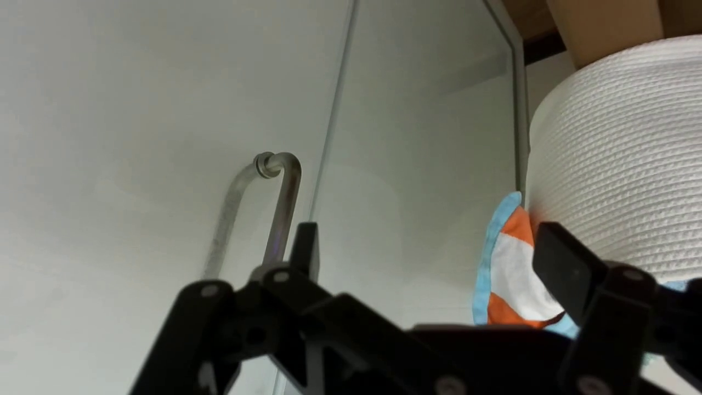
Which one is closer to the lens, pixel (239,249) or pixel (638,278), in this image?
Pixel (638,278)

What's the distance to pixel (128,279) from the camera position?
40.2 centimeters

Compute the depth of pixel (153,281) in camera coordinates.
41.9 centimeters

Does the gap between the lens and pixel (10,32) exceed 20 centimeters? Write 1 for yes and 0 for no.
1

From the camera, how far is pixel (131,71)?
39.7 centimeters

Give me the depth of pixel (270,324).
11.4 centimeters

Let me check the distance from pixel (131,71) to pixel (239,249).
22.7 centimeters

